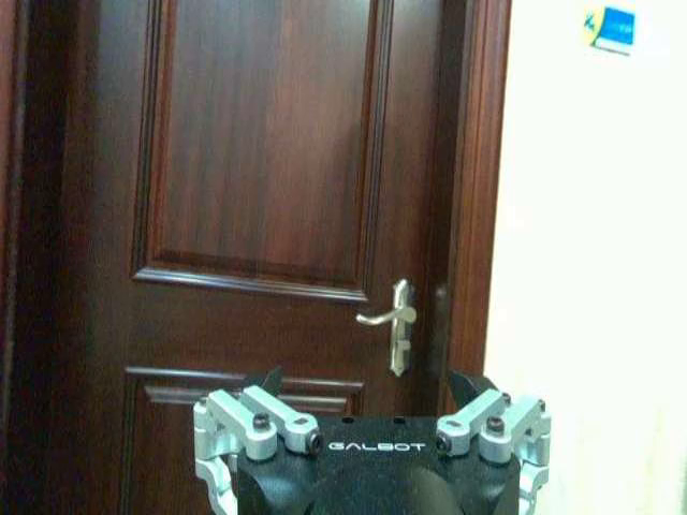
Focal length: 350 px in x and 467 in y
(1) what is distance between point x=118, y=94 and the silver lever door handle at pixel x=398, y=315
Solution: Close to 57.9 centimetres.
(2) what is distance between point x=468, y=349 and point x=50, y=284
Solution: Close to 70.7 centimetres.
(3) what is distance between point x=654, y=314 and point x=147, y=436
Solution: Close to 96.8 centimetres.
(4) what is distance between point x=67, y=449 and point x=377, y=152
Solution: Close to 68.4 centimetres.
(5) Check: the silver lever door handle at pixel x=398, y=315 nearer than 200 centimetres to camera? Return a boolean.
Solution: true
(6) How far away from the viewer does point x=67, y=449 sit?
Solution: The camera is 59.8 centimetres from point x=67, y=449.
